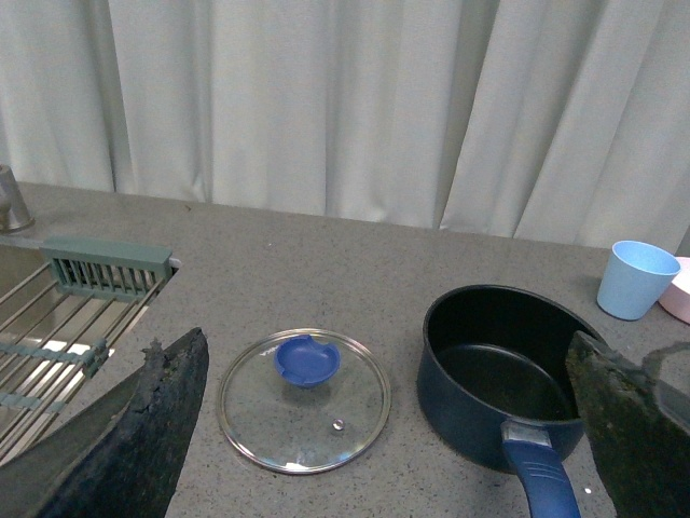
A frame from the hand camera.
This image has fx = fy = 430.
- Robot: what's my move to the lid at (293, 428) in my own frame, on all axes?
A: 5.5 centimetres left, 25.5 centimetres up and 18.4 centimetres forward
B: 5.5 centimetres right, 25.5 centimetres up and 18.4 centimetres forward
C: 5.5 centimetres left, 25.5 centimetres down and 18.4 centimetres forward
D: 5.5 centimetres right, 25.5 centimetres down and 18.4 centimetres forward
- C
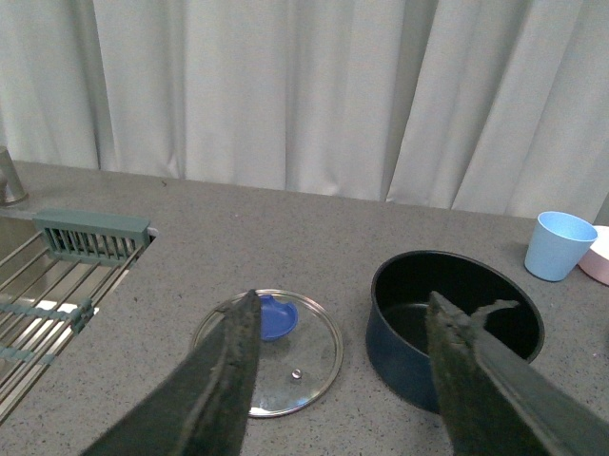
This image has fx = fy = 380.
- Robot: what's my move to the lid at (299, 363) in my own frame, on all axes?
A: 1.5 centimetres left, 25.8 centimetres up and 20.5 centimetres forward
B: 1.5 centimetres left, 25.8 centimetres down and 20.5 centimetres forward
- B
